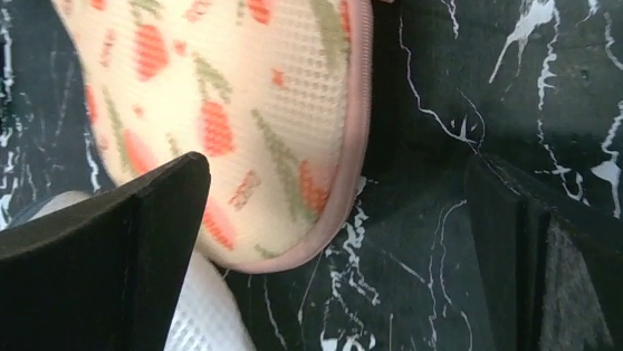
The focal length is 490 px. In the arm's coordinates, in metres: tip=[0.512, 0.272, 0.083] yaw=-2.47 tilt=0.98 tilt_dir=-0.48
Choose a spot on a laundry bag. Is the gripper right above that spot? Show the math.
Laundry bag: at (189, 2)
Where the gripper would land: (353, 158)
Gap right in the image: about -0.069 m
Gap up in the image: about 0.058 m
Image right, in the arm's axes = (cos(yaw), sin(yaw)) = (cos(-2.47), sin(-2.47)) = (-0.783, -0.622)
Image up, in the arm's axes = (-sin(yaw), cos(yaw)) = (0.622, -0.783)
Move = gap right * image right + gap up * image up = -0.069 * (-0.783, -0.622) + 0.058 * (0.622, -0.783) = (0.090, -0.002) m
Goal = tip + move = (0.512, 0.272) + (0.090, -0.002) = (0.602, 0.270) m
Length of the move = sqrt(0.090^2 + (-0.002)^2) = 0.090 m
Lined up (within 0.02 m)? 0.090 >= 0.02, so no
